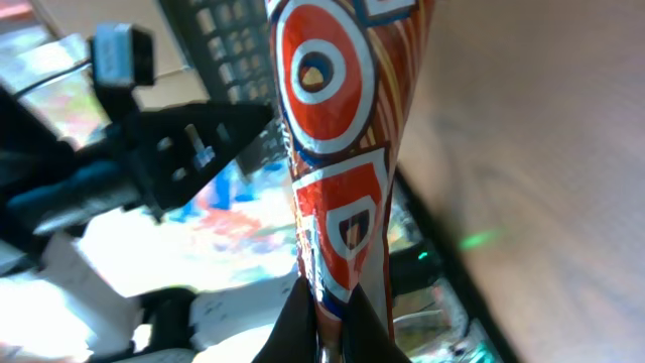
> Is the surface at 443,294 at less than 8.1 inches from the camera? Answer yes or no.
no
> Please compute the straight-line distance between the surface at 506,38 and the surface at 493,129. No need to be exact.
3 inches
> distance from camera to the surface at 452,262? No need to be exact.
18 inches
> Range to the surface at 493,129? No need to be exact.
11 inches
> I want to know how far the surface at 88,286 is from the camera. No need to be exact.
14 inches
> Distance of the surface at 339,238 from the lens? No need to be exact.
3 inches
